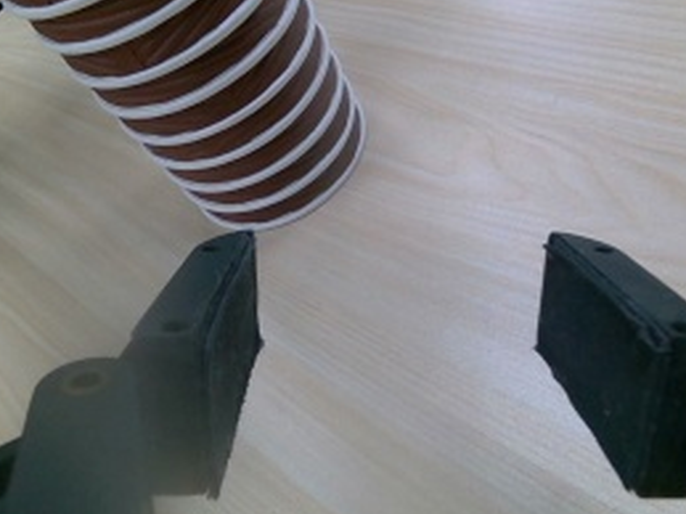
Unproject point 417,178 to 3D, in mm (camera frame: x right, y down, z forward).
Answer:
(30, -32, 233)

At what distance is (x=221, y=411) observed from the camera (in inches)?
3.19

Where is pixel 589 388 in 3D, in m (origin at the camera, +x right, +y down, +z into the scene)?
(0.039, 0.021, 0.090)

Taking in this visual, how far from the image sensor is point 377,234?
0.23 m

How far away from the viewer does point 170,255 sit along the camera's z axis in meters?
0.26

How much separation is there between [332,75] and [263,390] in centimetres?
12.4

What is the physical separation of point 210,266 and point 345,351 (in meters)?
0.12

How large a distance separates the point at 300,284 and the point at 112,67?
4.00 inches

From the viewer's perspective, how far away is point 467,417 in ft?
0.58

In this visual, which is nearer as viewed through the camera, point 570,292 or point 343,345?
point 570,292

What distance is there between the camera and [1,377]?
0.856 ft

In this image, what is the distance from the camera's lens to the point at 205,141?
0.21m

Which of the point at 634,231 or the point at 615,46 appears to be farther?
the point at 615,46

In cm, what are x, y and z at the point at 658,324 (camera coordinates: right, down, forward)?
(4.1, 0.9, 7.4)

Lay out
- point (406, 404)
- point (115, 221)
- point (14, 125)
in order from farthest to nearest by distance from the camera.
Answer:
point (14, 125) > point (115, 221) > point (406, 404)

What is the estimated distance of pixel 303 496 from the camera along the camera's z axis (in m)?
0.18

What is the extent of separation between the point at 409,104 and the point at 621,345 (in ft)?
0.64

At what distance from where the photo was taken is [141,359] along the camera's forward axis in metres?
0.07

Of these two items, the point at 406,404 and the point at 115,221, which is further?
the point at 115,221

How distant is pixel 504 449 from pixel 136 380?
129mm

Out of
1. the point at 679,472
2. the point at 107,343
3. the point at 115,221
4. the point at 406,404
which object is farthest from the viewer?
the point at 115,221

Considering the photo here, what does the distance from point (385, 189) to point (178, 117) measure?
0.283 ft

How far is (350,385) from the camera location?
19.7 cm
